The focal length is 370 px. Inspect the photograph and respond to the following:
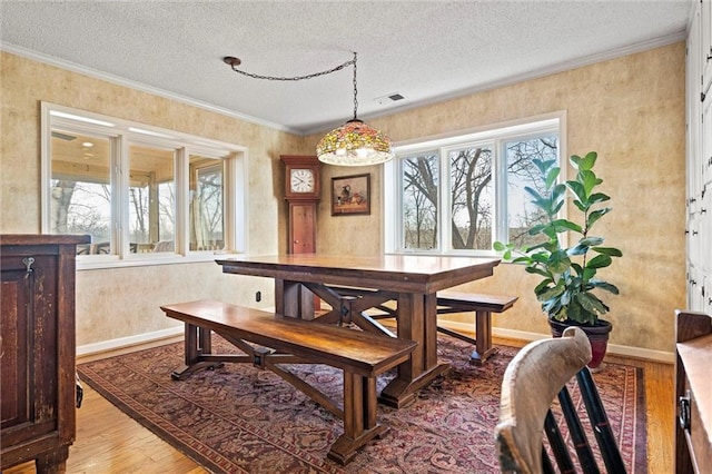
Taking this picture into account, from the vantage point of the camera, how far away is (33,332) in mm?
1318

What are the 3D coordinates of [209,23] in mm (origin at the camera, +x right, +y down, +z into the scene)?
(-1006, -1466, 2553)

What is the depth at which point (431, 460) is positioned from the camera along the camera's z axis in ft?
5.45

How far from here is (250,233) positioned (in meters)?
4.61

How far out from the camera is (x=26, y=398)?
132 centimetres

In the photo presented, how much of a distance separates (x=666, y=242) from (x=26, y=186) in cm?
500

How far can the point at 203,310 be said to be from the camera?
271 cm

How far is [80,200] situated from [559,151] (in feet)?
14.2

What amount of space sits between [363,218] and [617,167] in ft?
8.80

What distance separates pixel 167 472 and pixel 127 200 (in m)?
2.79

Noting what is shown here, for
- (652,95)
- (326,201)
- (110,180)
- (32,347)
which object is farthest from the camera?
(326,201)

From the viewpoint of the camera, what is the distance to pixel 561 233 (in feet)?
10.4

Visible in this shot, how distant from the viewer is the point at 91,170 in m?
3.43

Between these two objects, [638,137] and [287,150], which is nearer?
[638,137]

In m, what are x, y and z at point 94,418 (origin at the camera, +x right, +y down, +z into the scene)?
(-1.47, 1.02, 2.08)

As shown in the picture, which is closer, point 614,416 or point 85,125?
point 614,416

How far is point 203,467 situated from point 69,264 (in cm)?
103

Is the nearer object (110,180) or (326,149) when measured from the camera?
(326,149)

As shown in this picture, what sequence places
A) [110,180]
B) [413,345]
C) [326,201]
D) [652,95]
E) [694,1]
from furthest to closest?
[326,201]
[110,180]
[652,95]
[694,1]
[413,345]

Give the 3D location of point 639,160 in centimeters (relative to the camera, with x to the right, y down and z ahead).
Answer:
(225, -61, 296)

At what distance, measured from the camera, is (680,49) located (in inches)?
110

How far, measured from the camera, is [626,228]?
301cm

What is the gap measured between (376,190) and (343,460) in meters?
3.36
